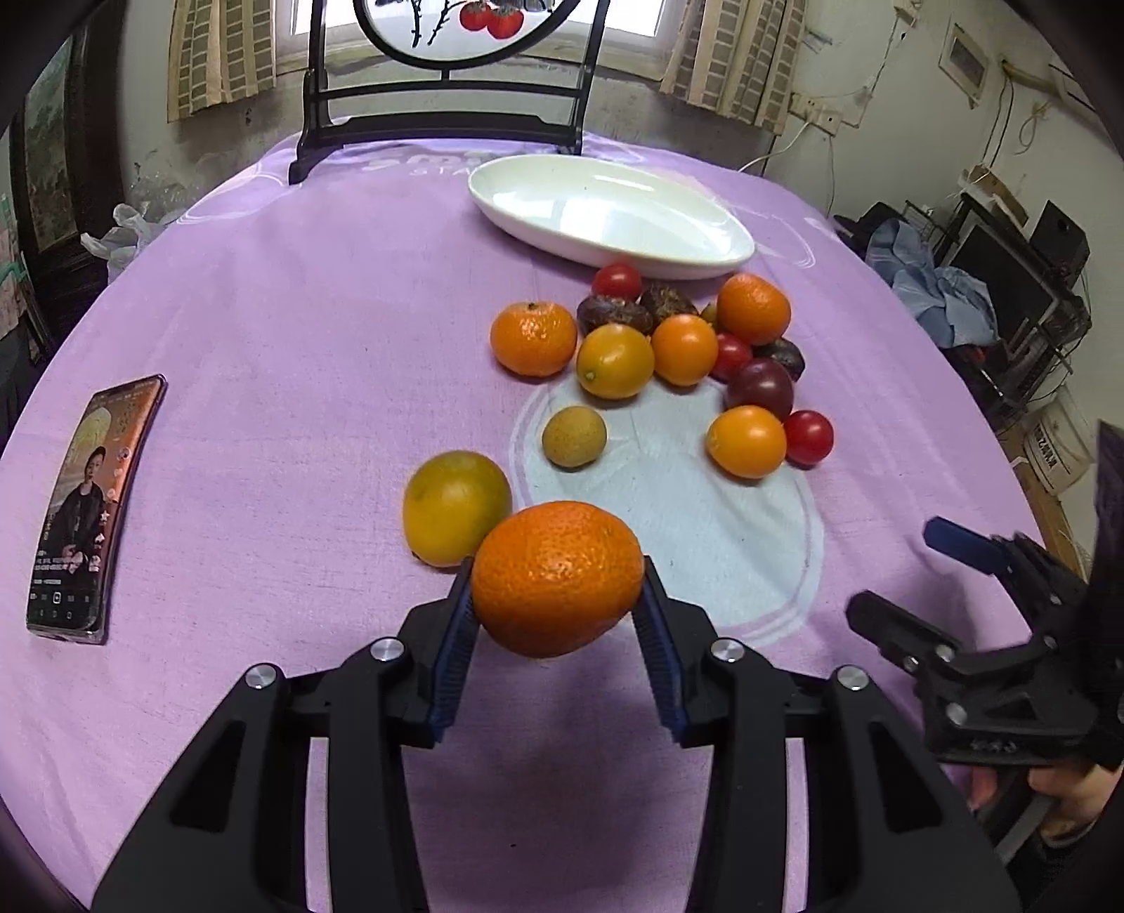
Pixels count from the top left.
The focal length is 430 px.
depth to the white oval plate = 35.6 cm
the large orange mandarin at (x=560, y=572) - width = 4.3 cm
nearer item, the yellow fruit at (x=458, y=492) vs the large orange mandarin at (x=560, y=572) = the large orange mandarin
Euclidean distance the white oval plate at (x=575, y=207) to the cherry tomato at (x=809, y=432) = 29.7 cm
